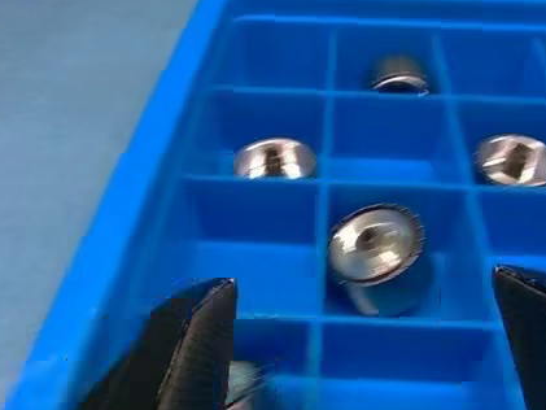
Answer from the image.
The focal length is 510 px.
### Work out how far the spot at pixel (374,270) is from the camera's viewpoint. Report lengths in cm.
~16.9 cm

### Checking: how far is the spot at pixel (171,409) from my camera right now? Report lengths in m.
~0.066 m

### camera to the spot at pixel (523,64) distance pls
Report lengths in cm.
~26.3 cm

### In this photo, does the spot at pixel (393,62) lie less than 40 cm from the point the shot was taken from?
yes

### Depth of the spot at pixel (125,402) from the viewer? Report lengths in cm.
~6.4 cm

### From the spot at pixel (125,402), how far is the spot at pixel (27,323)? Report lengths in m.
~0.162 m

